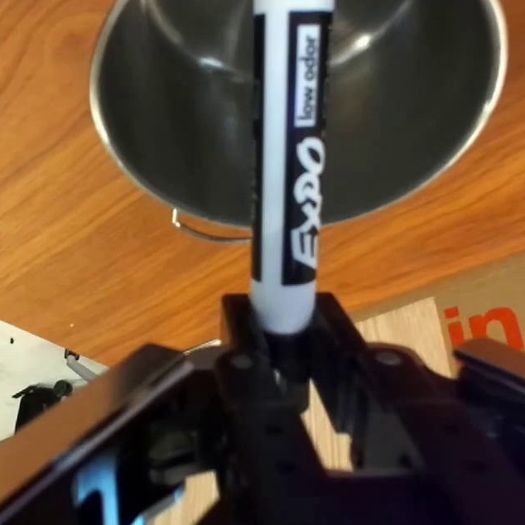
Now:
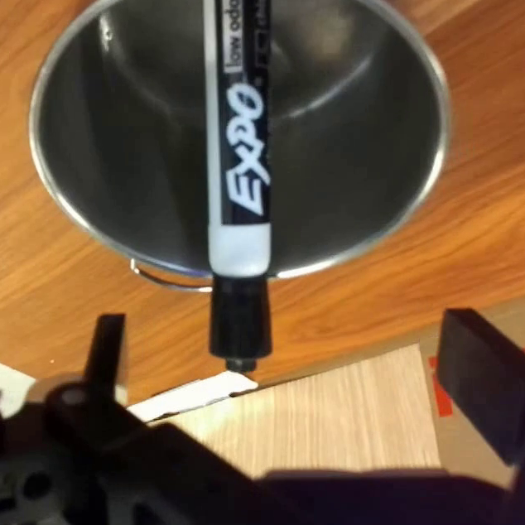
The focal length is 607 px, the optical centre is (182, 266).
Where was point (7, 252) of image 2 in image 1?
[32, 216]
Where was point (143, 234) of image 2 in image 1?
[188, 186]
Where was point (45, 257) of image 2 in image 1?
[70, 220]
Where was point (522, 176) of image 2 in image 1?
out of view
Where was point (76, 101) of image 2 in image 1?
[126, 54]
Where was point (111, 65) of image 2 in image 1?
[150, 21]
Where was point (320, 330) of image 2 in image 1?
[338, 286]
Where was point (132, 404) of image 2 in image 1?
hidden
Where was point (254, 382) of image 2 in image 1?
hidden
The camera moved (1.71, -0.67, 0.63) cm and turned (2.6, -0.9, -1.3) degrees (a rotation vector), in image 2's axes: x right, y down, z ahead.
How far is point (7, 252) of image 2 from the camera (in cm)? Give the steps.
Same point in image 1: (32, 216)
Lens distortion: small
Without the rotation = (32, 216) rotated by (-2.6, 0.9, 1.3) degrees = (43, 241)
Shift in x = 43 − 7 = 36 px
Pixels from centre = 43 − 182 = -139 px
Depth = (focal length × move right − pixels from centre × move ahead) ÷ shift = (607 × 1.71 − (-139) × 0.63) ÷ 36 = (1037.97 − (-87.57)) ÷ 36 = 1125.54 ÷ 36 = 31.3 cm
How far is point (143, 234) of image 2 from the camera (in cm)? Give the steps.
Same point in image 1: (188, 186)
Lens distortion: small
Without the rotation = (188, 186) rotated by (-2.6, 0.9, 1.3) degrees = (199, 214)
Shift in x = 199 − 143 = 56 px
Pixels from centre = 199 − 182 = 17 px
Depth = (focal length × move right − pixels from centre × move ahead) ÷ shift = (607 × 1.71 − 17 × 0.63) ÷ 56 = (1037.97 − 10.71) ÷ 56 = 1027.26 ÷ 56 = 18.3 cm
